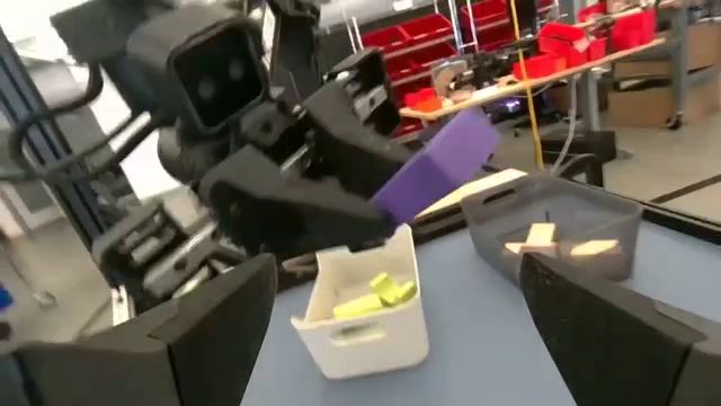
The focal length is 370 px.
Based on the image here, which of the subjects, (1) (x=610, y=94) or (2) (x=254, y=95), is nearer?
(2) (x=254, y=95)

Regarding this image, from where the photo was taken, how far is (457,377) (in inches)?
13.70

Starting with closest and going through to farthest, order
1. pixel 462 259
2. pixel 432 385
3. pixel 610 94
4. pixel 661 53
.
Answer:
1. pixel 432 385
2. pixel 462 259
3. pixel 661 53
4. pixel 610 94

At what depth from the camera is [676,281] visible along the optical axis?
378mm

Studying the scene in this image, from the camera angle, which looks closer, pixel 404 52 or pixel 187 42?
pixel 187 42

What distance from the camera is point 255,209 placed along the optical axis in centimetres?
16.0

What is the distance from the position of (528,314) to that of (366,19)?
4.206 metres

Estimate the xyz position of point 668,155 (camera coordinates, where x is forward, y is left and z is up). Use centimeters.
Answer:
(252.8, -215.5, 35.6)

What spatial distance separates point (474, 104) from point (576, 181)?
1.798 meters

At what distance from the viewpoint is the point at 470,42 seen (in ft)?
13.771

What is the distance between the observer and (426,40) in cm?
401.0

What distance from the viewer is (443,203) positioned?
0.680m

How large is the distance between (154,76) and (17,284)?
14.068 ft

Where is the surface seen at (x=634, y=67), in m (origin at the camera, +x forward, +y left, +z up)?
(3.123, -2.368, 1.200)

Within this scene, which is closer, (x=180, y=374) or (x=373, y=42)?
(x=180, y=374)

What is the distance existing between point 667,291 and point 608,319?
1.318 ft

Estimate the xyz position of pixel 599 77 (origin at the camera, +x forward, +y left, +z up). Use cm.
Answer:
(343.5, -227.1, 122.2)

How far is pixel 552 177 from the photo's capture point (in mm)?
523

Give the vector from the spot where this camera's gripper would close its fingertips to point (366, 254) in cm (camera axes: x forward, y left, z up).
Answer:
(42.2, 0.2, -5.2)

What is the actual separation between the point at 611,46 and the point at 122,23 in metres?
3.091

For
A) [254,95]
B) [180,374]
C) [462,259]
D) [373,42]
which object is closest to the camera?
[180,374]

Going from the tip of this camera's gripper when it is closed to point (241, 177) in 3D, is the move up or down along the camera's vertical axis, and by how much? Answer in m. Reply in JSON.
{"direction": "up", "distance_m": 0.031}

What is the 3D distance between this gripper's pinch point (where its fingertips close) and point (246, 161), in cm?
8.9

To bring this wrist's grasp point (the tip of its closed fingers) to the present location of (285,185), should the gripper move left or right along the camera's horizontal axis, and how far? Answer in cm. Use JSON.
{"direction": "left", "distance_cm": 4.3}

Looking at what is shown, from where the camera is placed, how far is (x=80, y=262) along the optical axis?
3423 mm

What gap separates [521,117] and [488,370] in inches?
168.55

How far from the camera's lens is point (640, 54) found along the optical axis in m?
3.052
